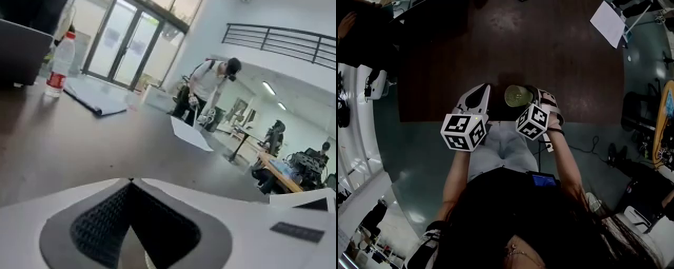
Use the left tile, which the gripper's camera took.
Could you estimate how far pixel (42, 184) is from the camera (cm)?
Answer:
20.9
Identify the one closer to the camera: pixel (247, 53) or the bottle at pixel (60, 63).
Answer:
bottle at pixel (60, 63)
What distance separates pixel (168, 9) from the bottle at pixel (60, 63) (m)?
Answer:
4.623
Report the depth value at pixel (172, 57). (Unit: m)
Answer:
4.609
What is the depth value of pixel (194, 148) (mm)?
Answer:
728
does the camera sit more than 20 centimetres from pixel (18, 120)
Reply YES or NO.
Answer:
YES
